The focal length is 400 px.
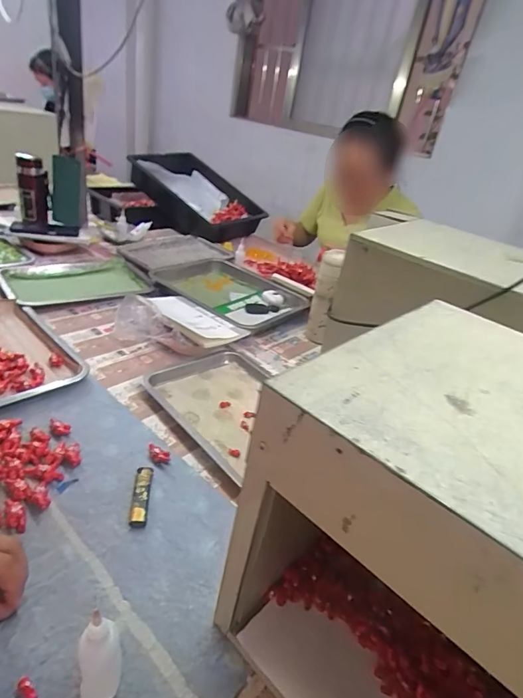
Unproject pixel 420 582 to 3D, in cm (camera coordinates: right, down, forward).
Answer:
(8.3, 12.1, 21.0)

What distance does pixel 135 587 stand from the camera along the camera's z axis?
40.2 centimetres

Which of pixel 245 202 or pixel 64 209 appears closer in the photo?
pixel 64 209

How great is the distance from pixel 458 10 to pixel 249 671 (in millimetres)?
2110

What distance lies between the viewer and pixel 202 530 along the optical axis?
468 mm

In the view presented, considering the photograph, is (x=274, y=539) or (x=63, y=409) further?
(x=63, y=409)

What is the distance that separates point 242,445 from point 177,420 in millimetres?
103

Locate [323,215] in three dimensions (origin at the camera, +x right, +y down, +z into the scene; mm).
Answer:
(207, -444, 1345)

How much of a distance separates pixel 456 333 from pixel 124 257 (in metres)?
0.95

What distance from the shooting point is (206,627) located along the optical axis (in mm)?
381

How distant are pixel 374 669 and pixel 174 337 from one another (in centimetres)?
55.2

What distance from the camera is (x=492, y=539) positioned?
7.01 inches

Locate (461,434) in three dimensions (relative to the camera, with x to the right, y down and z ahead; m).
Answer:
(0.116, 0.050, 0.234)

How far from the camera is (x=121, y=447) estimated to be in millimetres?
554

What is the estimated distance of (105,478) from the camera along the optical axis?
505 mm

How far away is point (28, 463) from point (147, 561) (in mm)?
201

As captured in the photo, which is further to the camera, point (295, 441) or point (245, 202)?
point (245, 202)

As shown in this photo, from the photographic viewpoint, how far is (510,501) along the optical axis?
0.646ft

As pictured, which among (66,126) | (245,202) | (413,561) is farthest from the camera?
(245,202)

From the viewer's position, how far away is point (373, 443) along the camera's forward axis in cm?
21.9

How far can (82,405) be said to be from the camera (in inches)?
23.76

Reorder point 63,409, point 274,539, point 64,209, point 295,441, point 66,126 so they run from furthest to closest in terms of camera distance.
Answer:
point 64,209 → point 66,126 → point 63,409 → point 274,539 → point 295,441

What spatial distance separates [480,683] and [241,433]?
0.38 meters
